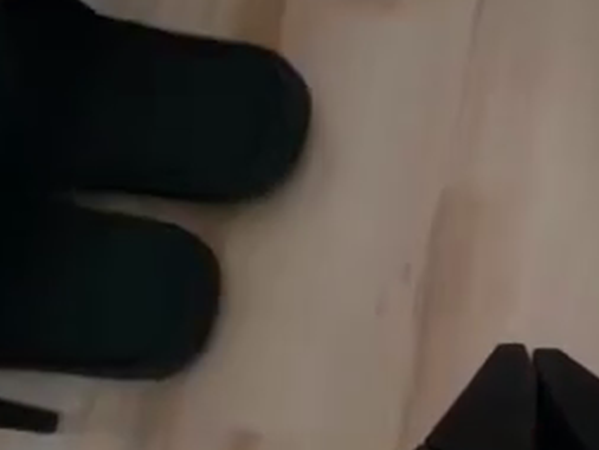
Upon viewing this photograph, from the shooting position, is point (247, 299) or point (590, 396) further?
point (247, 299)

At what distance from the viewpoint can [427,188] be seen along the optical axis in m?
0.396

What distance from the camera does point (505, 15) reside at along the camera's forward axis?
0.414m

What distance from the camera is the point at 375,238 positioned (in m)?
0.397

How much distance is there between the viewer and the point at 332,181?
1.368 feet

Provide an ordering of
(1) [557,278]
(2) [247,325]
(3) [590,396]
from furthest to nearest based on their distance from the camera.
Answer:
(2) [247,325] > (1) [557,278] > (3) [590,396]

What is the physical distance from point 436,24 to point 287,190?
124 mm

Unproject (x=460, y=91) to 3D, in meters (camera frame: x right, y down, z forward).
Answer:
(0.087, -0.072, 0.408)

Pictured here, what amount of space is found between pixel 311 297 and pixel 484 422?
0.323m

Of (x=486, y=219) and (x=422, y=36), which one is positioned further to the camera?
(x=422, y=36)

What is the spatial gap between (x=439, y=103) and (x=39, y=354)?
24.0 cm

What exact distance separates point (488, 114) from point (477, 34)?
0.164ft

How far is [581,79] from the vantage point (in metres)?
0.386

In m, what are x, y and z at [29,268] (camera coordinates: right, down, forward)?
(-0.134, 0.023, 0.426)

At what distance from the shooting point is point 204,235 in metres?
0.433

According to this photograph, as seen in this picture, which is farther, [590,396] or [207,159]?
[207,159]

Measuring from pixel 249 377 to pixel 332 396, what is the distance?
0.148 ft

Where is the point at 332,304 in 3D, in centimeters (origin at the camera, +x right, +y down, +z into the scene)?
(1.8, 4.0, 39.4)

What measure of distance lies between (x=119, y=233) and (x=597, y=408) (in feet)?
1.185

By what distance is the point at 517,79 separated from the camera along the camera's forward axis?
399mm

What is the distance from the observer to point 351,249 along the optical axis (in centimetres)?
40.0

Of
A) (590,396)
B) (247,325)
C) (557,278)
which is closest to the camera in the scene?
(590,396)

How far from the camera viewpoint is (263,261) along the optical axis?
0.416 meters
